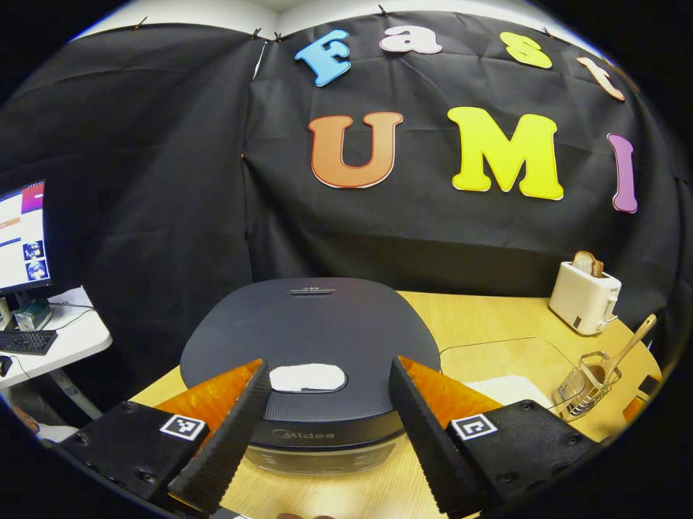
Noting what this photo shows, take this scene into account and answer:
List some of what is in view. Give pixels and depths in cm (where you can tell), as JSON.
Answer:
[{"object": "chopstick holder", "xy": [586, 384]}, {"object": "wooden spoon", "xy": [629, 346]}, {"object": "rice cooker", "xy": [310, 346], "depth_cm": 17.5}]

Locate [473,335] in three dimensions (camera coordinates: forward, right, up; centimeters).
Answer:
(46.9, 27.5, -18.5)

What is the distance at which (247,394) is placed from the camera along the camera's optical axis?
10.0 cm

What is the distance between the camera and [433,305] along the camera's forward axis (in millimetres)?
630

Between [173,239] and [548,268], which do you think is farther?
[173,239]

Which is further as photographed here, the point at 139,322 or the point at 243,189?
the point at 243,189

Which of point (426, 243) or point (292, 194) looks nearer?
point (426, 243)

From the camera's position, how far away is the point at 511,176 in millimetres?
540

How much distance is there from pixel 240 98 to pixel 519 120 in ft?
3.203

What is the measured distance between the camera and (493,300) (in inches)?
24.84

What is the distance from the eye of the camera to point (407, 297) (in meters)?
0.696

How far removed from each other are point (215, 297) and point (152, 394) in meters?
0.661

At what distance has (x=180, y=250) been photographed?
28.18 inches

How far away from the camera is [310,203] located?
2.572 ft

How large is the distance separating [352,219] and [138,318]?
0.814 metres

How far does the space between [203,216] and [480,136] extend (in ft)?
3.015

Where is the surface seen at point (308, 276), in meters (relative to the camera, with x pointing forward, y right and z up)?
(0.864, -0.132, -0.066)

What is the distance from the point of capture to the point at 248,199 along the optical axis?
867 millimetres
